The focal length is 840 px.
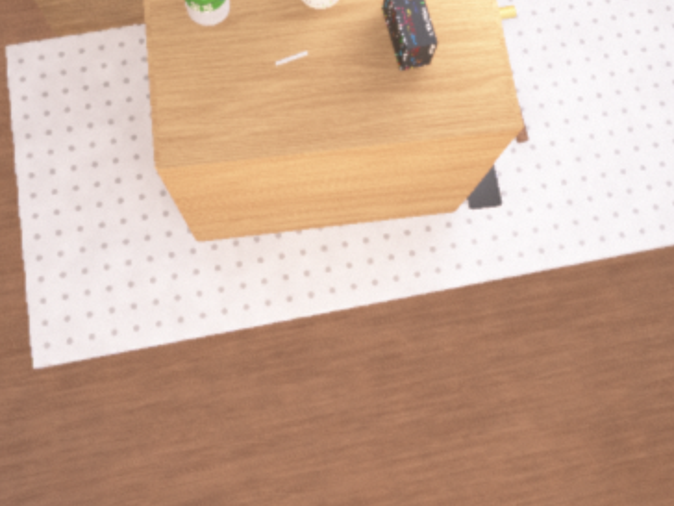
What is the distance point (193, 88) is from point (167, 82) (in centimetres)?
3.6

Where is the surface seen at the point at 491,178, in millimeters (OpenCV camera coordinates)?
(296, -143, 1611)

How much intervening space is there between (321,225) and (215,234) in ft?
0.638

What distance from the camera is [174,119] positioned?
1.103 meters

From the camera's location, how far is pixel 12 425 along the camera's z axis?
2138 mm

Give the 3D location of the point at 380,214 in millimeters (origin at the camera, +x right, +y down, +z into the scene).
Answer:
(79, -72, 1533)

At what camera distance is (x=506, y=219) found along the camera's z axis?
5.272 ft

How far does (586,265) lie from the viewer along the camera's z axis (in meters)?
2.283

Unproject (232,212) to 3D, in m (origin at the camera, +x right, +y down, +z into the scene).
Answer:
(-0.171, -0.067, 1.373)

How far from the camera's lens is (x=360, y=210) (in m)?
1.481

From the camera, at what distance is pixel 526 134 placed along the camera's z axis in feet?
5.300

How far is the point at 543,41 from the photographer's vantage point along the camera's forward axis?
167.8 centimetres

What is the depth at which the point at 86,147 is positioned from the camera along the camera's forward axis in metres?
1.592

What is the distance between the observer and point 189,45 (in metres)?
1.123
